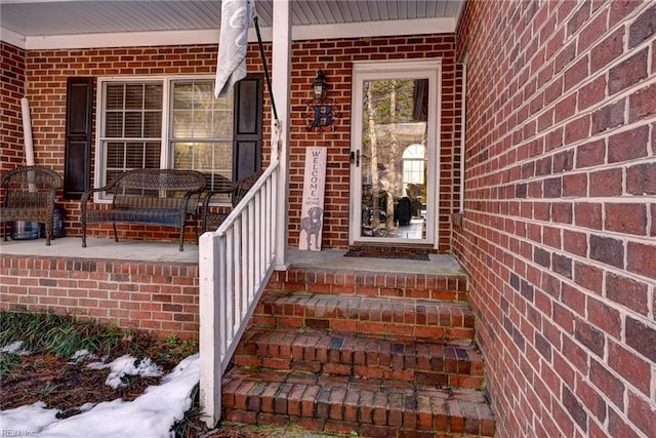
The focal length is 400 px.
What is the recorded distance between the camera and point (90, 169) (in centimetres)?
499

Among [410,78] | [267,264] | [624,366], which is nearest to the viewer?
[624,366]

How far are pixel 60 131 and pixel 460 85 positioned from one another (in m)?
4.81

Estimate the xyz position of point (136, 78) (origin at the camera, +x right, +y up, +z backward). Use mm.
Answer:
(-2338, 1717, -4941)

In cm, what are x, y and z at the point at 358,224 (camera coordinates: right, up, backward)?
(34, -6, -449)

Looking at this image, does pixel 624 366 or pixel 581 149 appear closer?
pixel 624 366

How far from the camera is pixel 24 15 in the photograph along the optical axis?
4457 millimetres

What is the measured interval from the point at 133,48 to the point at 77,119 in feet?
3.68

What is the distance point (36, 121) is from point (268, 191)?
4141 millimetres

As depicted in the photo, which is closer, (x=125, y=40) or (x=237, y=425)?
(x=237, y=425)

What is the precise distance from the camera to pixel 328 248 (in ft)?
14.5

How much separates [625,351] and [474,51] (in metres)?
2.62

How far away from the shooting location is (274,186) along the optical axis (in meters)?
2.93

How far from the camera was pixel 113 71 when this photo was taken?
4.98m

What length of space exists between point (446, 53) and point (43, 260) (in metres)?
4.17

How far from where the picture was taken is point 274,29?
9.94ft

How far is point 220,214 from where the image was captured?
13.3ft

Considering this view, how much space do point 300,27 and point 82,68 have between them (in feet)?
9.27

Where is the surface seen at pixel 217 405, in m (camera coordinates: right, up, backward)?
(-0.57, -0.97, -2.11)

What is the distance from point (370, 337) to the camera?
255 cm

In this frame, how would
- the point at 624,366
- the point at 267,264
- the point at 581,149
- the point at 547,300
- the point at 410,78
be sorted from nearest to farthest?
1. the point at 624,366
2. the point at 581,149
3. the point at 547,300
4. the point at 267,264
5. the point at 410,78

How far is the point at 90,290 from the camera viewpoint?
3148 millimetres

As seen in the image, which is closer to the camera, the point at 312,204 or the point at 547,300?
the point at 547,300
